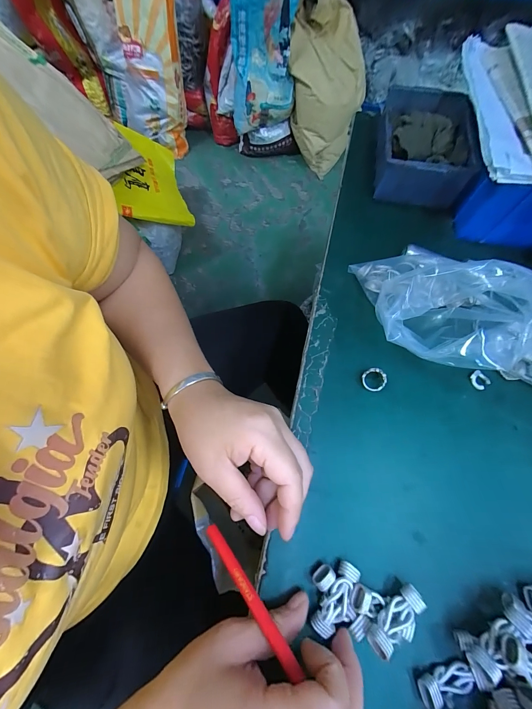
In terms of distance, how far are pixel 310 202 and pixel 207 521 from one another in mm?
1356

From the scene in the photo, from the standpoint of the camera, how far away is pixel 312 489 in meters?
0.240

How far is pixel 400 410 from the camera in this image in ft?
0.860

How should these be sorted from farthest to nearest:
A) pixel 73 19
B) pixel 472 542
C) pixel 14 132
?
pixel 73 19 → pixel 472 542 → pixel 14 132

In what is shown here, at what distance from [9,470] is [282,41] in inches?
61.21

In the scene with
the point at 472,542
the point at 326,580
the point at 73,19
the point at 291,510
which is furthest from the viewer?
the point at 73,19

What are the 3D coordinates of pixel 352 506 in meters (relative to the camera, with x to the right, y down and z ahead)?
(0.066, 0.119, 0.236)

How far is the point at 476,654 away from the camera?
190mm

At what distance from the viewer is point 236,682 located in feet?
0.515

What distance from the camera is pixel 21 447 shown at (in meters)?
0.144

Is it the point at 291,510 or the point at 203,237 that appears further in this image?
the point at 203,237

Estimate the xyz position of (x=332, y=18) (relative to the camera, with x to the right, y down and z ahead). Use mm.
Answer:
(237, -1240, 1005)

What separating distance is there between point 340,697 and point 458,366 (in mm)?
246

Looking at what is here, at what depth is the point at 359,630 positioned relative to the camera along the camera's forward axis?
202 millimetres

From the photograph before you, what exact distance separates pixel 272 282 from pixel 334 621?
3.569 feet

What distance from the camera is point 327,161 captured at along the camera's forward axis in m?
1.315

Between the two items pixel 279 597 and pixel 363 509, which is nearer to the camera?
pixel 279 597

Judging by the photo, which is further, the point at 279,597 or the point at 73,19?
the point at 73,19

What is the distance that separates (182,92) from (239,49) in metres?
0.607

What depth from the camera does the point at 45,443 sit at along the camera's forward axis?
15.1 centimetres

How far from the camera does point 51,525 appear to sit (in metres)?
0.159

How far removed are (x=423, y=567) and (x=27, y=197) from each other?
34.5 centimetres

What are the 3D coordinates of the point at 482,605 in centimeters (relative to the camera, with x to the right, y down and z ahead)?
(15.2, 17.7, 22.1)
